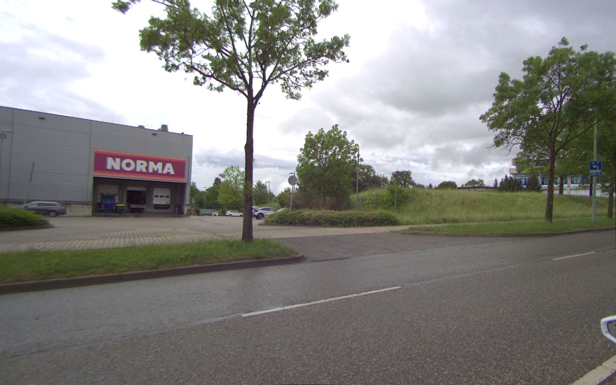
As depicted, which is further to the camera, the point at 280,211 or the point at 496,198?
the point at 496,198

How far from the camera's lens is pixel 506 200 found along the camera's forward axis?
31267 mm

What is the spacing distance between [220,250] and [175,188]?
51.4 m

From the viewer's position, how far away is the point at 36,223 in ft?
50.5

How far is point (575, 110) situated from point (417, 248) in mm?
13612

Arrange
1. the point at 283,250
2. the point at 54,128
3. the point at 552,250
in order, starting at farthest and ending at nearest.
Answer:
the point at 54,128, the point at 552,250, the point at 283,250

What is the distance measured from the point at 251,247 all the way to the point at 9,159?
47.3 m

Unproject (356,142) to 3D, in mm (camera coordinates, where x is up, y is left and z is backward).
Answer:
(3655, -3385, -23116)

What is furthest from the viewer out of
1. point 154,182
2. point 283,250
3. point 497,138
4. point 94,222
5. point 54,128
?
point 154,182

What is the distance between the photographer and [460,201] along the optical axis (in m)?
27.1

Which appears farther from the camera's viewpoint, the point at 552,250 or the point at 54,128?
the point at 54,128

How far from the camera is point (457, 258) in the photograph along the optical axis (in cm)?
838

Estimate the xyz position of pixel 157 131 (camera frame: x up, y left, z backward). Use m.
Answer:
(9.38, 23.49, -48.63)

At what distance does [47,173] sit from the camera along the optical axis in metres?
41.2

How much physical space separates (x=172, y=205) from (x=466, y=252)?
53.4 m

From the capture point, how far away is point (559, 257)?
8547 mm

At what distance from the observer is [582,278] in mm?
6103

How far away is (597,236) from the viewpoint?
44.3 feet

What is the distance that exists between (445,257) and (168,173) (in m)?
48.6

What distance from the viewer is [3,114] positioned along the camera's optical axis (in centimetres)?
3880

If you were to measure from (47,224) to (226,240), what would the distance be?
1271 centimetres

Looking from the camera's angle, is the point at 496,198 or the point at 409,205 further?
the point at 496,198

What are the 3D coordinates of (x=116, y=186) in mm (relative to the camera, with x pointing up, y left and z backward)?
(1308, 30908, -50289)
